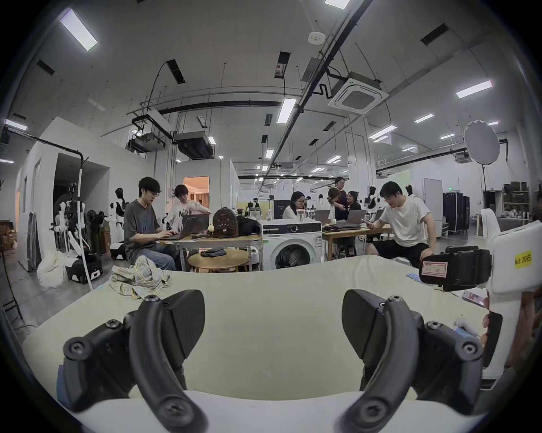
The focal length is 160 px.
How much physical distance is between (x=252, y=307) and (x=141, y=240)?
1269mm

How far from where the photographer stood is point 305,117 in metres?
6.302

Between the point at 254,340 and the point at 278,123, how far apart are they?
4.756m

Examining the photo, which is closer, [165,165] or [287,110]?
[287,110]

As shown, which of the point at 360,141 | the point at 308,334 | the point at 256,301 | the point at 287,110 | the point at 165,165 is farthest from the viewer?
the point at 360,141

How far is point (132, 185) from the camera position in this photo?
3.848 metres

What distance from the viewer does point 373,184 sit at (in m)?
5.933

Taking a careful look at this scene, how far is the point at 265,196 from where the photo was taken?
327.63 inches

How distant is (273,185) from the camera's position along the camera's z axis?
8.380 m

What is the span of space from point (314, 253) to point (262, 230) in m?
0.560

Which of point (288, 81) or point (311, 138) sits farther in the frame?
point (311, 138)

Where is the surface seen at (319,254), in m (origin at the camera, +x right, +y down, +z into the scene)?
(0.477, 0.377, 1.524)

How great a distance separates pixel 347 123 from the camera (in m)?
6.036

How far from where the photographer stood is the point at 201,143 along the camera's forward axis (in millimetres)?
4666

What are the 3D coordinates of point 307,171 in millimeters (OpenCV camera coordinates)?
(2045, -2575, 8701)

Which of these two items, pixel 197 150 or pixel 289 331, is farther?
pixel 197 150

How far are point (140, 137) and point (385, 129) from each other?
25.482 ft

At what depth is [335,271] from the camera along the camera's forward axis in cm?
94.0

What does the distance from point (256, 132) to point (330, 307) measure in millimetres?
8154

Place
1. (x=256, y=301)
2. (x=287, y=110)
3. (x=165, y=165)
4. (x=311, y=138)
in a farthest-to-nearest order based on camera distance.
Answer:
1. (x=311, y=138)
2. (x=165, y=165)
3. (x=287, y=110)
4. (x=256, y=301)

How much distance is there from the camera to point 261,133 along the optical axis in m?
7.310

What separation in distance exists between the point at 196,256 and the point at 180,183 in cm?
493.9

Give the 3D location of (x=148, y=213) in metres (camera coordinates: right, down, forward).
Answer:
(-1.308, -0.038, 1.402)
